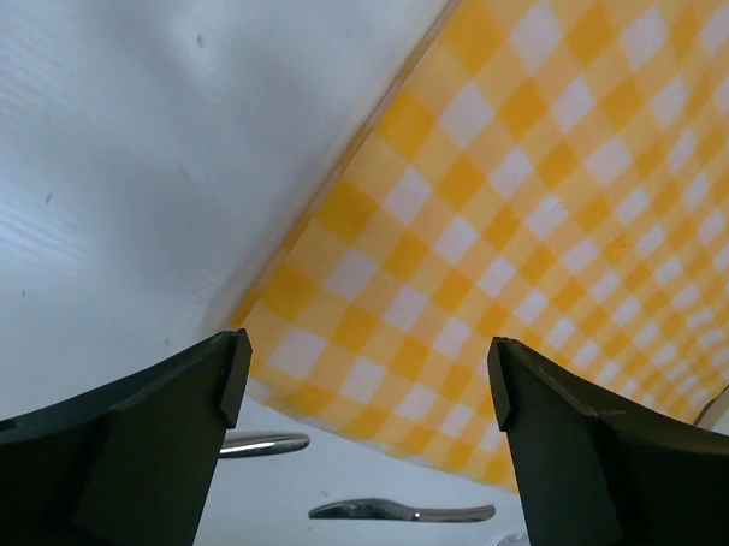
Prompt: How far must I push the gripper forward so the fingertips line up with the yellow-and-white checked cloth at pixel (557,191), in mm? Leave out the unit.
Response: 164

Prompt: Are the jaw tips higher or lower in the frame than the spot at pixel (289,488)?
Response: Higher

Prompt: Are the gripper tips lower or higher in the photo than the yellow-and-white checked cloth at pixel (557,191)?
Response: Lower

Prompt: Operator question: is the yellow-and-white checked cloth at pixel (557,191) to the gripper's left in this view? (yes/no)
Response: No

